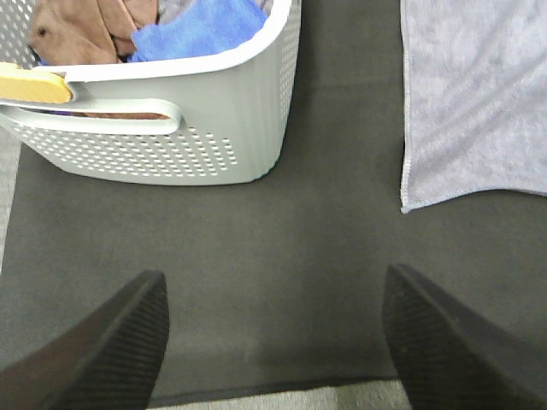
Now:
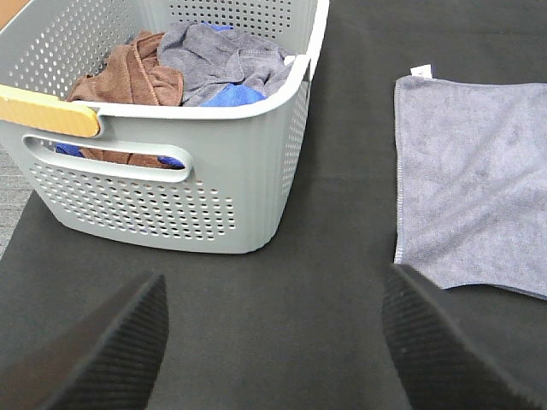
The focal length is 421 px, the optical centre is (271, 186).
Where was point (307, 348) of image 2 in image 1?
[320, 266]
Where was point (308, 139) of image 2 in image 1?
[305, 41]
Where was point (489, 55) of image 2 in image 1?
out of view
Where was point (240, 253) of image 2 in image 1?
[246, 181]
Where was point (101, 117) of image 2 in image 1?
[70, 83]
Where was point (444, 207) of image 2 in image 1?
[454, 106]
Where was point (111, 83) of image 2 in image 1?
[75, 2]
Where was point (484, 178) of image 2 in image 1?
[498, 66]
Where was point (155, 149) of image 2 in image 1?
[138, 105]
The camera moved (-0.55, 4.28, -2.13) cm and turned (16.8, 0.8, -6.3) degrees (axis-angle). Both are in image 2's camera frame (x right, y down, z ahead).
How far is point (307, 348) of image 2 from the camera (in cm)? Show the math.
In image 1: (320, 266)
Lens distortion: small
Without the rotation = (320, 266) rotated by (-16.8, -0.8, 6.3) degrees = (302, 411)
Disparity in y = 411 - 348 = 63 px
Pixels from centre = 411 - 186 = 225 px
Depth = (focal length * move down - pixels from centre * move ahead) / disparity = (421 * 4.28 - 225 * (-2.13)) / 63 = (1801.88 - (-479.25)) / 63 = 2281.13 / 63 = 36.2 cm
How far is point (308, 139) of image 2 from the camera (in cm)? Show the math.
In image 1: (305, 41)
Lens distortion: small
Without the rotation = (305, 41) rotated by (-16.8, -0.8, 6.3) degrees = (306, 174)
Disparity in y = 174 - 139 = 35 px
Pixels from centre = 174 - 186 = -12 px
Depth = (focal length * move down - pixels from centre * move ahead) / disparity = (421 * 4.28 - (-12) * (-2.13)) / 35 = (1801.88 - 25.56) / 35 = 1776.32 / 35 = 50.8 cm
